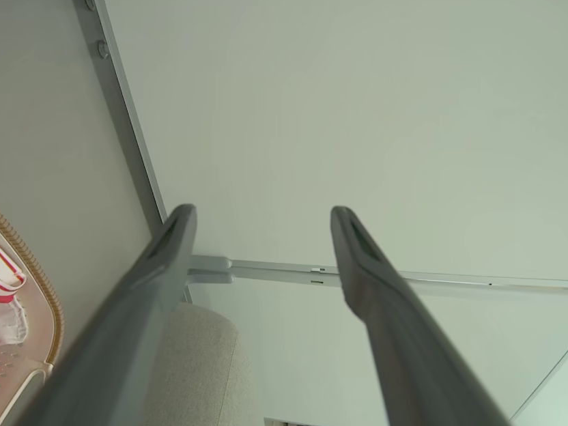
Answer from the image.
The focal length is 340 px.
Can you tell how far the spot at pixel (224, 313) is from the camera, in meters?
1.108

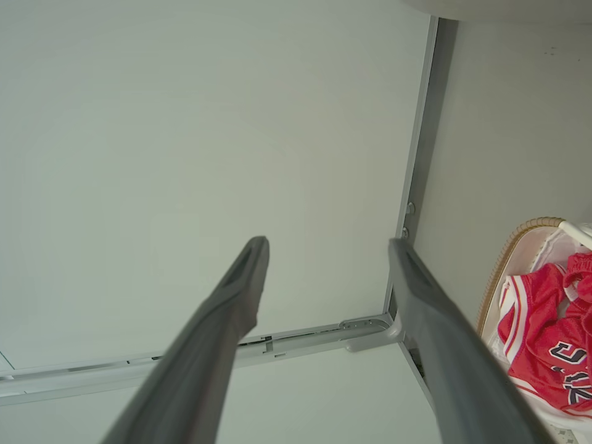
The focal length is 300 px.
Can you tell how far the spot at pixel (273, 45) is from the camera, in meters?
0.601

